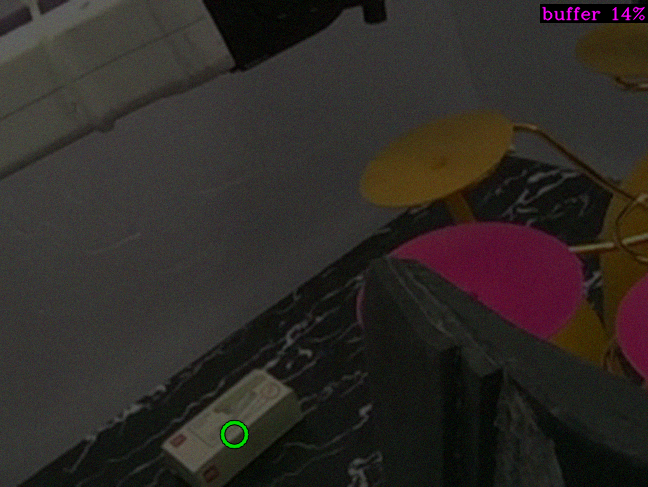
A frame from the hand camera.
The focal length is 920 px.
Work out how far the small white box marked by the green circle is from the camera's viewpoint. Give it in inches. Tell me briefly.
Depth: 29.9 inches.

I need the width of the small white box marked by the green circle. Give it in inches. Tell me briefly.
2.4 inches or so.

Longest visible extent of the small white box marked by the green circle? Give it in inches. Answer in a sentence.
That's around 4.6 inches.

